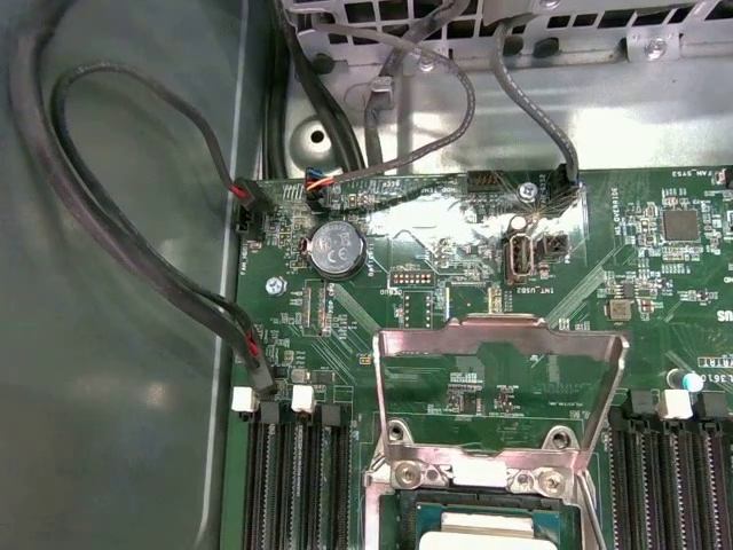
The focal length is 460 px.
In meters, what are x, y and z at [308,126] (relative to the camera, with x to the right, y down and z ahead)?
(-0.024, -0.064, 0.187)

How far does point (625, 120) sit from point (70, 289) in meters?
0.20

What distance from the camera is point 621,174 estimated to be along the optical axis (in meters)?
0.16

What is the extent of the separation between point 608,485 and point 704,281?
0.248 ft

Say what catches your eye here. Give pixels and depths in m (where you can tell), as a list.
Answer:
- coin battery (335, 245): 0.154 m
- cpu cover (501, 337)

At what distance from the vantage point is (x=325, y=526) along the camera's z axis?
6.02 inches

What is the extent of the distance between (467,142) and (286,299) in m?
0.09

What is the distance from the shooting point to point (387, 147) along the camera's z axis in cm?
18.5

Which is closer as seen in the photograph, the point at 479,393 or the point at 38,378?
the point at 38,378

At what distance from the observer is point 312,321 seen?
15.9 cm

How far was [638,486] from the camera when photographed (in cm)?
13.8

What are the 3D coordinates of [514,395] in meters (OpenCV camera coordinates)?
(0.049, 0.037, 0.148)

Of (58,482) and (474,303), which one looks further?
(474,303)

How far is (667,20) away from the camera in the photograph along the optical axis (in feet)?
0.54

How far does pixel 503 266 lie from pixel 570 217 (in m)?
0.03

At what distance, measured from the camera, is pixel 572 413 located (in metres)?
0.14

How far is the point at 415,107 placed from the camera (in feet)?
0.61
